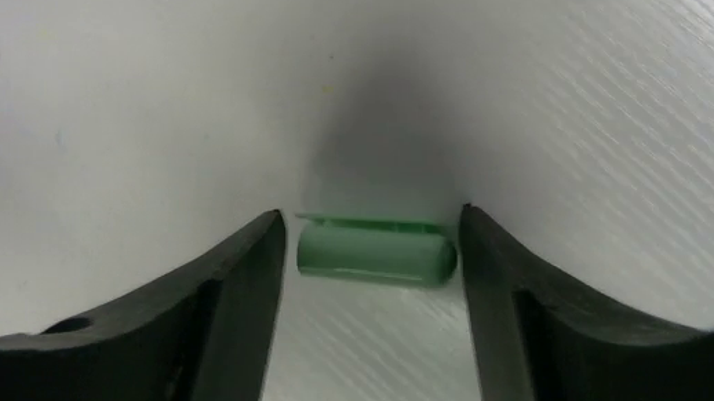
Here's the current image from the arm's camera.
viewer distance to the short green stub at column 375, row 251: 14.1 cm
the short green stub at column 375, row 251 end-to-end length: 4.2 cm
